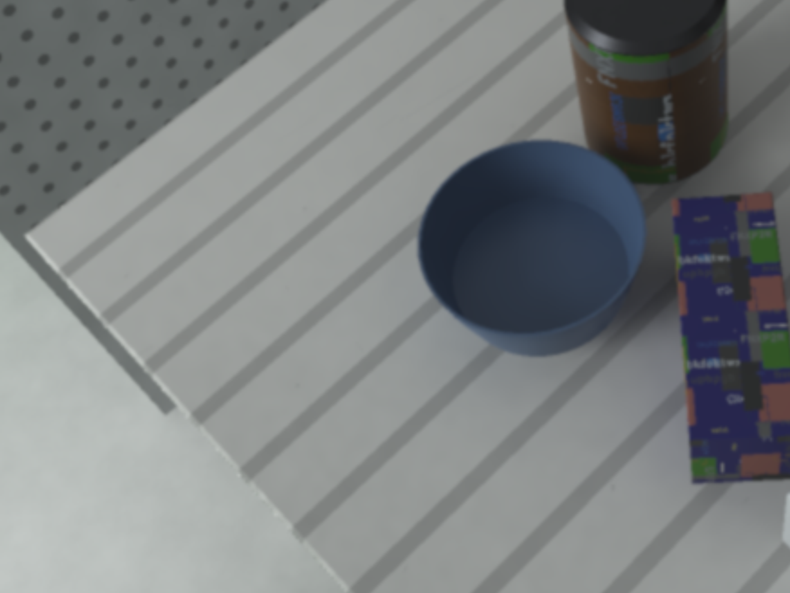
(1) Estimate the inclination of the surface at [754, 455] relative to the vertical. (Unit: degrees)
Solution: 0°
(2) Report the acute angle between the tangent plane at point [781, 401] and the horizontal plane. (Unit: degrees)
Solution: 0°
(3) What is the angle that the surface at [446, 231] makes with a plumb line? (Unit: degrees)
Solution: 15°
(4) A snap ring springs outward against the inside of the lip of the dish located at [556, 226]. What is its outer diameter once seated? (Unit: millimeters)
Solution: 104 millimeters
